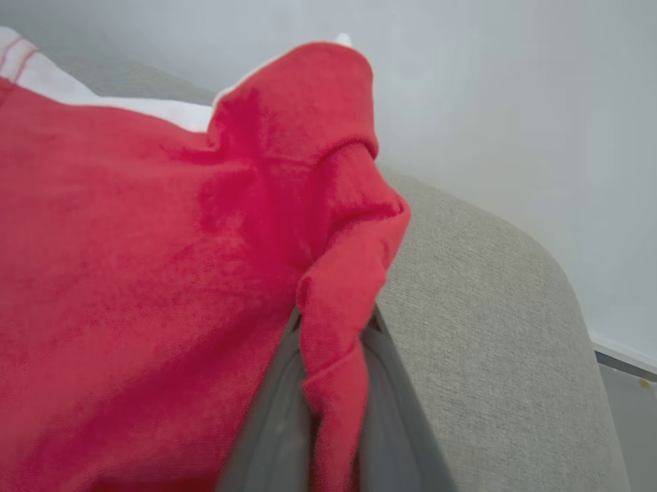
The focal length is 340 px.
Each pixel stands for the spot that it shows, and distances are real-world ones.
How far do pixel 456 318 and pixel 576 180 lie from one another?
315mm

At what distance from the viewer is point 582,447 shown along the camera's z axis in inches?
6.79

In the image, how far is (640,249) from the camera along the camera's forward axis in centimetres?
43.2

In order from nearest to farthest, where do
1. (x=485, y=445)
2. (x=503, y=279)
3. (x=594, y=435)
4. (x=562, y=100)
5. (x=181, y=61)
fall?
(x=485, y=445) < (x=594, y=435) < (x=503, y=279) < (x=562, y=100) < (x=181, y=61)

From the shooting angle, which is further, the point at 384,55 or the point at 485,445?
the point at 384,55

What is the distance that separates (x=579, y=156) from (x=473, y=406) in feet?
1.146

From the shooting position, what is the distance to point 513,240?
11.62 inches

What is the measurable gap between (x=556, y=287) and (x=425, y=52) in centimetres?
25.8

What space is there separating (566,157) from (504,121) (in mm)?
88

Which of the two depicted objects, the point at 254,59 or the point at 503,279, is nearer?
the point at 503,279

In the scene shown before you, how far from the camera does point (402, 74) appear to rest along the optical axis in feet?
1.184

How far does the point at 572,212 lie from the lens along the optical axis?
16.57 inches

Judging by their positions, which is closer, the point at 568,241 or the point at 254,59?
the point at 254,59

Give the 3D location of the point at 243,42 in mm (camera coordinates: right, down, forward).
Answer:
(-90, -217, 377)

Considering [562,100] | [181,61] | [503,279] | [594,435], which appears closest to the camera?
[594,435]

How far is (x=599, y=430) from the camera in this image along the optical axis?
18.7 centimetres

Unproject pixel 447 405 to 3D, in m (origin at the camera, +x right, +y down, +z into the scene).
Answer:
(0.060, 0.081, 0.161)

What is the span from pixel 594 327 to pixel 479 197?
0.371m

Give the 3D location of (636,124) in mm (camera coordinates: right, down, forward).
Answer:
(323, -130, 335)

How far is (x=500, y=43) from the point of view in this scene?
1.054 ft

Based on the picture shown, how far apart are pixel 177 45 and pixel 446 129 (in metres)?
0.316

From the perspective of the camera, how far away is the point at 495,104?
359 mm

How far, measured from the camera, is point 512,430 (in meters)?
0.164
